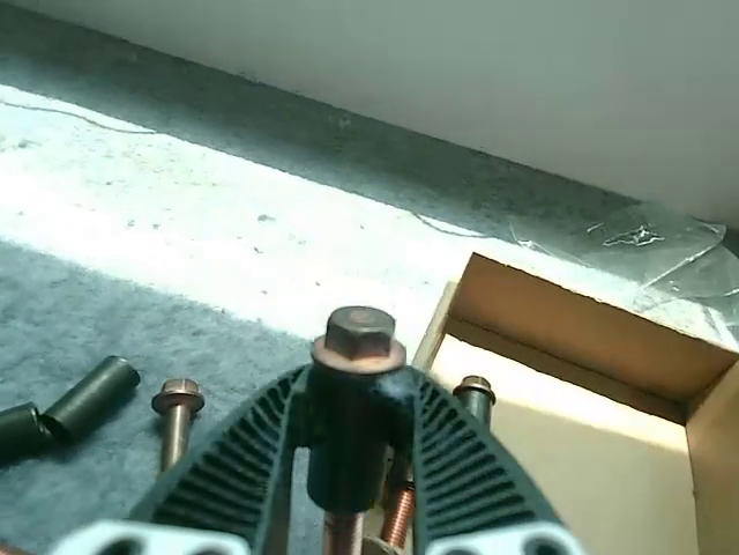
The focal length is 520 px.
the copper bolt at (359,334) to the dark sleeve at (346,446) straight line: 2.4 centimeters.
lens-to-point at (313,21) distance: 42.1 centimeters.
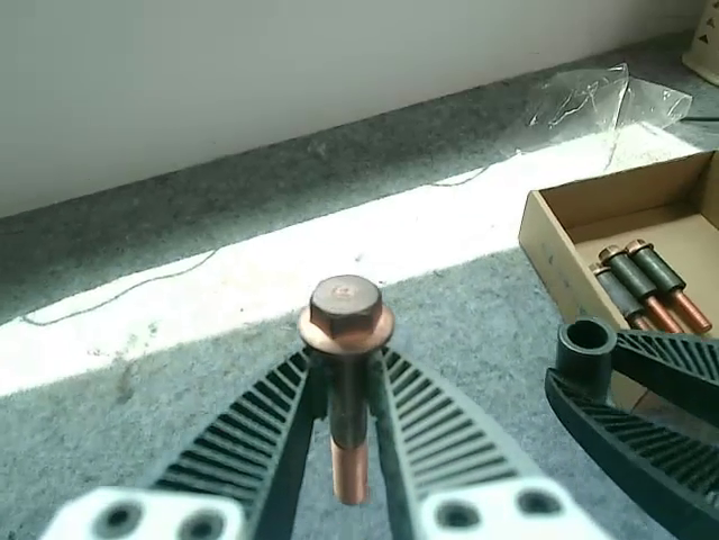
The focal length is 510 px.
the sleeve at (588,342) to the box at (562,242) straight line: 16.6 centimeters.
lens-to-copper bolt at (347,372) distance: 11.8 centimeters.
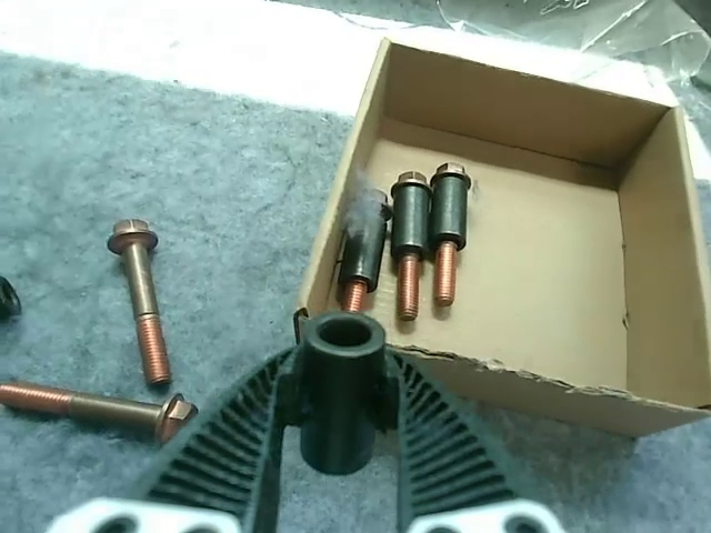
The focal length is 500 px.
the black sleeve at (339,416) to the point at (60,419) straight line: 14.0 centimeters.
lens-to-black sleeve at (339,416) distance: 11.2 centimeters.
